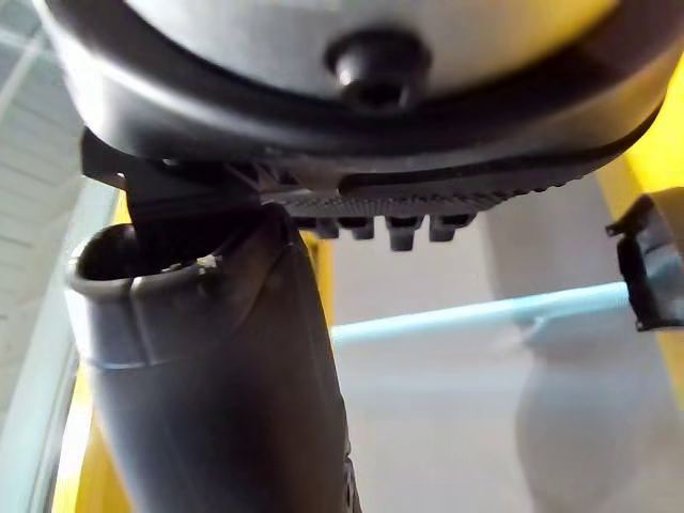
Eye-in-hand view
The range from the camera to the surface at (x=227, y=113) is 4.9cm.
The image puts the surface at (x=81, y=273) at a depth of 5.7cm.
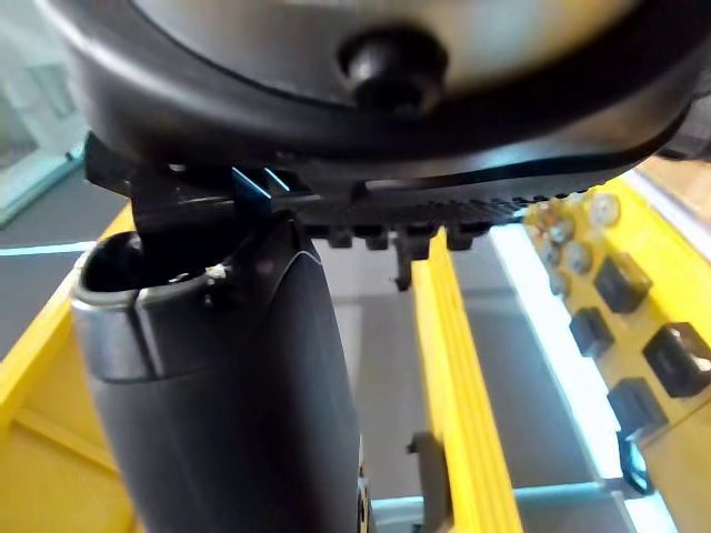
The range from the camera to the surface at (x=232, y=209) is 6.0cm.
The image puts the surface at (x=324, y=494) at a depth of 7.1cm.
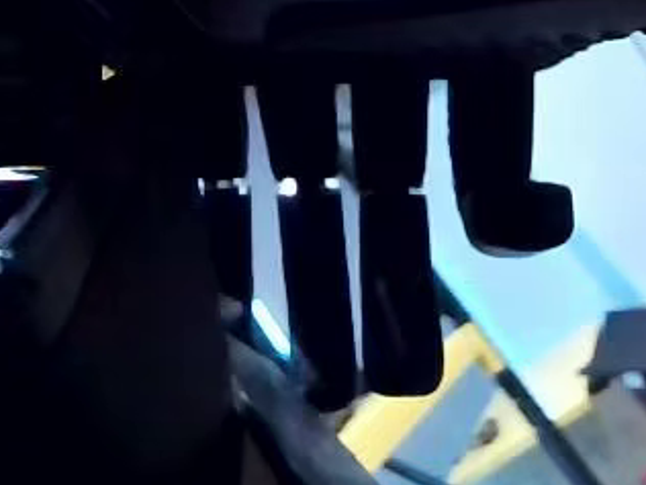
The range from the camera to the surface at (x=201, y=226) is 7.4cm.
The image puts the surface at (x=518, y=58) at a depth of 9.0cm.
